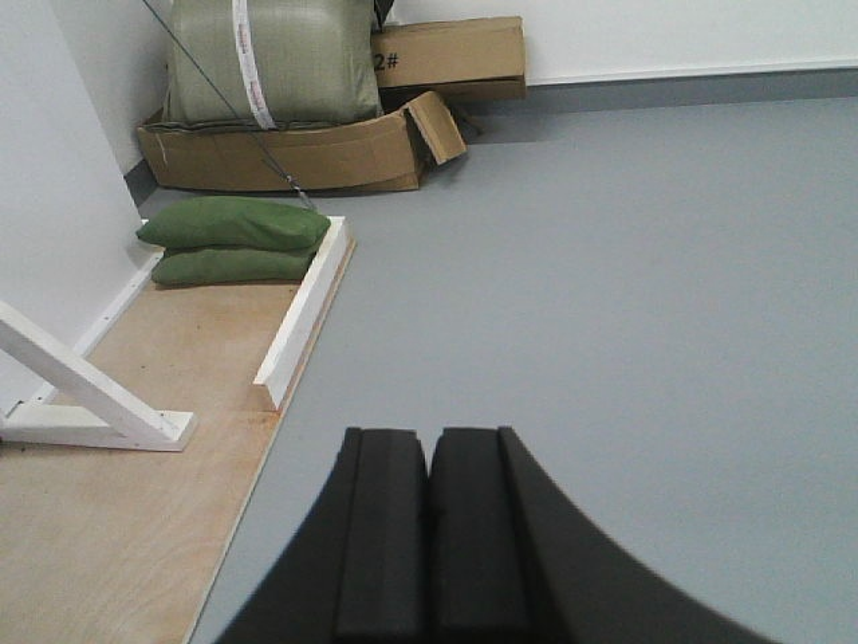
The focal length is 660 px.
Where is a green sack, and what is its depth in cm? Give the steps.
Position in the image: (251, 222)
Opposite edges: (149, 220), (329, 225)
Span in the image = √((329 - 149)² + (225 - 220)²) = 180 px
Real span ≈ 46.2 cm
Distance = focal length · real span / span in the image = 660 · 46.2 / 180 = 169.4 cm
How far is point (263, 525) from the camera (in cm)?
117.1
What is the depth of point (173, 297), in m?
1.75
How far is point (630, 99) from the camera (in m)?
2.41
